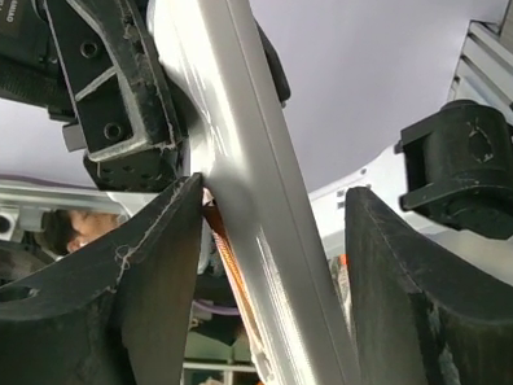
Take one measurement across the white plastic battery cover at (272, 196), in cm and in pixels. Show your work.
Physical size ≈ 2.2 cm
Edges: (221, 212), (305, 186)
Size in the image = sqrt((305 - 221)^2 + (212 - 186)^2) = 88 px
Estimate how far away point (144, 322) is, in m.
0.08
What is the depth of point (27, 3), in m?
0.27
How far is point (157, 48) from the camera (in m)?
0.14
